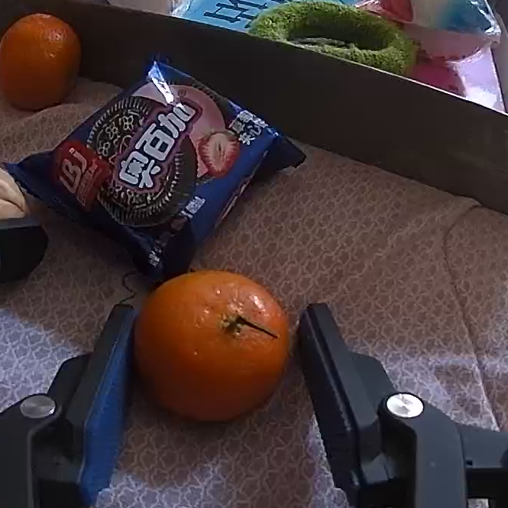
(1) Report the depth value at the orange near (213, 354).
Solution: Approximately 9.5 centimetres.
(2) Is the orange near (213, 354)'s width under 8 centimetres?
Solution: Yes
